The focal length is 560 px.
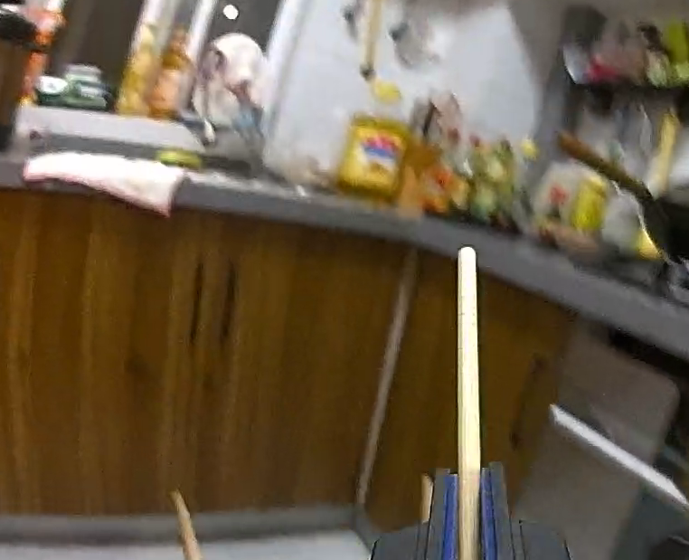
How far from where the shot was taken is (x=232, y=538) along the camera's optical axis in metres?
1.179

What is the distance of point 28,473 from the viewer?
0.953 meters

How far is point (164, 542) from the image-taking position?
3.626 ft

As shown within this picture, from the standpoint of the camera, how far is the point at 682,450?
54.0cm

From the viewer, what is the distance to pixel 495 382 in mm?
870

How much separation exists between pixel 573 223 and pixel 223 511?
1.110m

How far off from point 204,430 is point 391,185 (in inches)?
31.68

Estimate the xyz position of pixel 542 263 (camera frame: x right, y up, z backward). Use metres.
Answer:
(0.285, 0.027, -0.772)

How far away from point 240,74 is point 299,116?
0.974 ft

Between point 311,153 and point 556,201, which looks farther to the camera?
point 311,153

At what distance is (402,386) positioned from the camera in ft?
3.743

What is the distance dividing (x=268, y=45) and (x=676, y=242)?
1311 mm

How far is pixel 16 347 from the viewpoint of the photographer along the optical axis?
89.8 cm

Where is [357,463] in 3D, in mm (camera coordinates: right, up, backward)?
(22, -423, -1251)

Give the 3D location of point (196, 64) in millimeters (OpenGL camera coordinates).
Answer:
(-441, 607, -1467)

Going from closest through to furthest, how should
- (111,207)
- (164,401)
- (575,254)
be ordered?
(111,207)
(164,401)
(575,254)

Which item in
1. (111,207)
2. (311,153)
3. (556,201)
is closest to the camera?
(111,207)

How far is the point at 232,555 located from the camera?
114.1 cm

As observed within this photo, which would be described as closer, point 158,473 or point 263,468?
point 158,473

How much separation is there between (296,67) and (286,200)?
2.247ft

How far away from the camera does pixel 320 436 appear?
1.196 m

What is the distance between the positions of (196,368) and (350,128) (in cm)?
77.7
